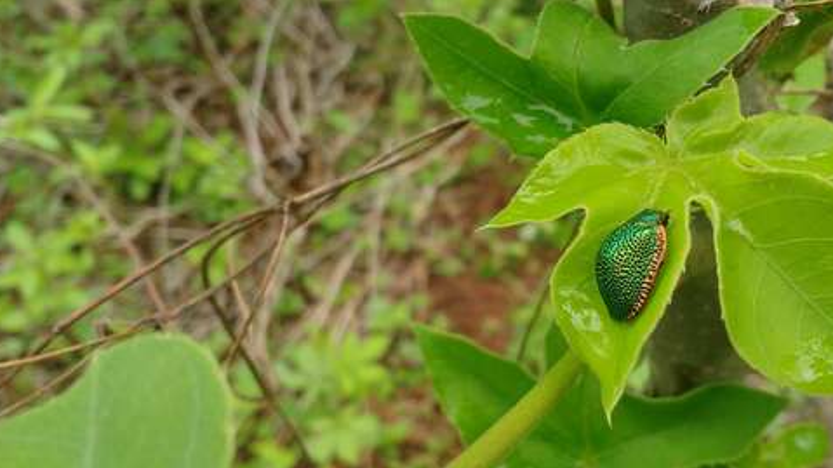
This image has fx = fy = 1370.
**Question:** Where along the depth axis is the beetle shell located at [632, 263], counting from the camera, in centimetres? Round it.
**Answer:** 28 cm.

**Question:** Depth reading at the large green leaf located at [767, 244], in centimetres? Round it.
**Answer:** 28 cm.

